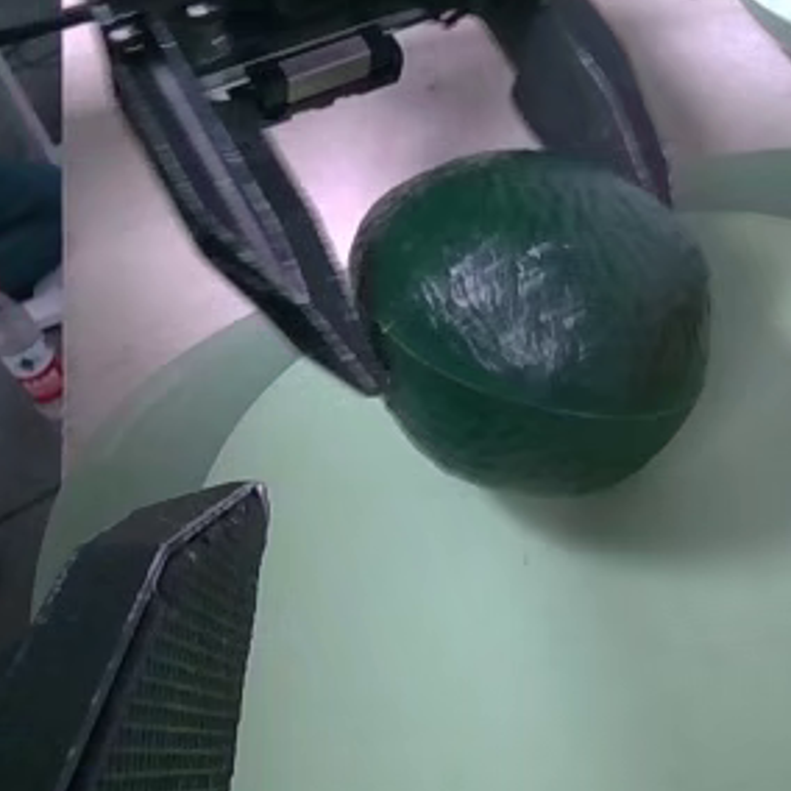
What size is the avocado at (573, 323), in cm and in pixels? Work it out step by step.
Actual size ≈ 5.6 cm
Opposite edges: (360, 323), (708, 323)
Size in the image = 708 - 360 = 348 px
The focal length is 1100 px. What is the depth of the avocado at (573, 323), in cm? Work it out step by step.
Depth = focal length × actual size / size in the image = 1100 × 5.6 / 348 = 17.7 cm
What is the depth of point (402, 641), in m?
0.184
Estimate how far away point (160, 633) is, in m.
0.071
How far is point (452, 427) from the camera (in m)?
0.174
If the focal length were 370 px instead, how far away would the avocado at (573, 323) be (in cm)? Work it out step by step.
Depth = focal length × actual size / size in the image = 370 × 5.6 / 348 = 6.0 cm
